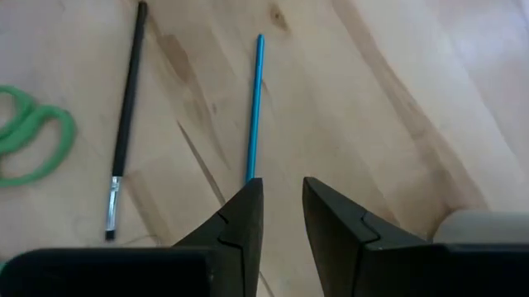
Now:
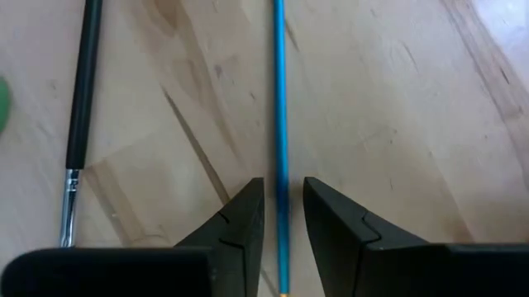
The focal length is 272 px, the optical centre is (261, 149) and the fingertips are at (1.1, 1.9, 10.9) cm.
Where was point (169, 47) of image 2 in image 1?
[181, 93]
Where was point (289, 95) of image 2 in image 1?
[262, 123]
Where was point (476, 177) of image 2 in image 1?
[396, 177]
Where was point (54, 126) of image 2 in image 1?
[103, 148]
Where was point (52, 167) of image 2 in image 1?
[101, 176]
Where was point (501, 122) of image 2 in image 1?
[411, 139]
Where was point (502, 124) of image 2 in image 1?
[411, 141]
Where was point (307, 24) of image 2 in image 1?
[275, 77]
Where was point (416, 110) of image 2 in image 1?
[351, 133]
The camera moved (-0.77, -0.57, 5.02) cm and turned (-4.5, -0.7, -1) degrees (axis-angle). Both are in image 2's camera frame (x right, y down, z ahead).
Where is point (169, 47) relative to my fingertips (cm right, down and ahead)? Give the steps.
In image 1: (181, 93)
Lens distortion: small
With the camera's turn undone = (181, 93) rotated by (4.5, 0.7, 1) degrees = (184, 69)
Parallax in y = 69 - 47 = 22 px
Pixels from centre = 69 - 149 = -80 px
Depth = (focal length * move down - pixels from centre * move ahead) / parallax = (272 * (-0.57) - (-80) * 5.02) / 22 = (-155.04 - (-401.6)) / 22 = 246.56 / 22 = 11.2 cm
Right of the camera = (x - centre x) * depth / focal length = (169 - 261) * 11.2 / 272 = -3.8 cm
Down from the camera = (y - centre y) * depth / focal length = (47 - 149) * 11.2 / 272 = -4.2 cm
Offset = (right, down, depth) - fingertips = (-3.8, -4.2, 11.2) - (1.1, 1.9, 10.9) = (-4.9, -6.1, 0.3) cm
Between the fingers? no
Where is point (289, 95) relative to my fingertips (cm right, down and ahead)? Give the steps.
In image 1: (262, 123)
Lens distortion: small
With the camera's turn undone = (262, 123) rotated by (4.5, 0.7, 1) degrees = (266, 101)
Parallax in x = 266 - 289 = -23 px
Pixels from centre = 266 - 261 = 5 px
Depth = (focal length * move right - pixels from centre * move ahead) / parallax = (272 * (-0.77) - 5 * 5.02) / (-23) = (-209.44 - 25.1) / (-23) = -234.54 / (-23) = 10.2 cm
Right of the camera = (x - centre x) * depth / focal length = (289 - 261) * 10.2 / 272 = 1.0 cm
Down from the camera = (y - centre y) * depth / focal length = (95 - 149) * 10.2 / 272 = -2.0 cm
Offset = (right, down, depth) - fingertips = (1.0, -2.0, 10.2) - (1.1, 1.9, 10.9) = (-0.1, -3.9, -0.7) cm
Between the fingers? no
